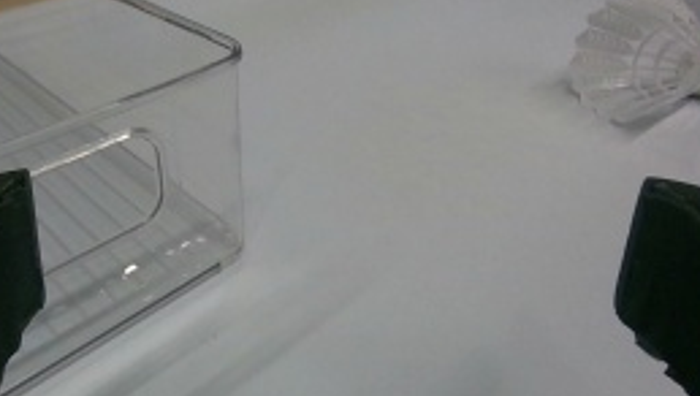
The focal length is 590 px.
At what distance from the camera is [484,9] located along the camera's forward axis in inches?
16.59

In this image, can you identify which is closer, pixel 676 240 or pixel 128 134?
pixel 676 240

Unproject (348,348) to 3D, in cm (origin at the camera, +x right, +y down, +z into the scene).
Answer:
(-0.1, 4.6, 18.2)

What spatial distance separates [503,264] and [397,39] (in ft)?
0.65

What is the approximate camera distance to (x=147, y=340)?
0.18 m

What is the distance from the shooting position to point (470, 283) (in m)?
0.21

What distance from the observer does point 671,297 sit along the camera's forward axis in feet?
0.27

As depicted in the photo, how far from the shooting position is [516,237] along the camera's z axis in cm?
23.0

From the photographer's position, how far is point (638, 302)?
0.288 ft

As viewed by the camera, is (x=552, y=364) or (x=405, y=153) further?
(x=405, y=153)

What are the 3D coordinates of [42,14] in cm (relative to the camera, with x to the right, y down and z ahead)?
(-14.1, -8.4, 25.1)

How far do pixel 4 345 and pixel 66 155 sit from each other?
0.230 feet

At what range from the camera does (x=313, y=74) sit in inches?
12.85

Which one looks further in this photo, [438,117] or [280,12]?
[280,12]

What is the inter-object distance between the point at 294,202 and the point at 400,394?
9.1 centimetres

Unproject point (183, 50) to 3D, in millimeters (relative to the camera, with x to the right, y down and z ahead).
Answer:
(-53, -47, 181)

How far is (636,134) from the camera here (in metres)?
0.30

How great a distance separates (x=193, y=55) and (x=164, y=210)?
0.161 ft

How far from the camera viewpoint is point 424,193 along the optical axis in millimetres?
247

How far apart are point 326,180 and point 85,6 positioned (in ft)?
0.39

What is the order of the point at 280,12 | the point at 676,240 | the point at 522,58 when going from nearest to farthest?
the point at 676,240 < the point at 522,58 < the point at 280,12

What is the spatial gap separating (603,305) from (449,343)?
57 millimetres

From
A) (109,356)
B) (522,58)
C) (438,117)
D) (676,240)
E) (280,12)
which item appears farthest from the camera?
(280,12)
